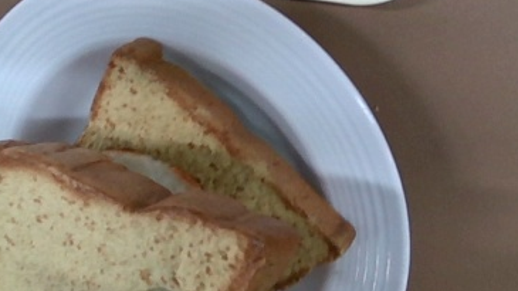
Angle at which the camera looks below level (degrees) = 64 deg
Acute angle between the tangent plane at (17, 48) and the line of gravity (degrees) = 78 deg
